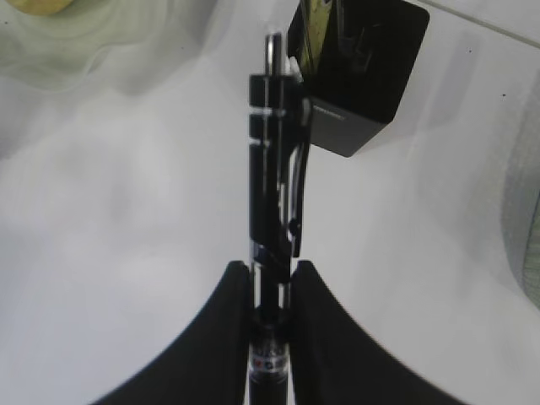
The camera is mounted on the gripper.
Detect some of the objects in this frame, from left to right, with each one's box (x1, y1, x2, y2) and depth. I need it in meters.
- pale green bowl: [0, 0, 170, 91]; 0.341 m
- black box: [288, 0, 429, 157]; 0.264 m
- yellow object: [300, 0, 333, 76]; 0.276 m

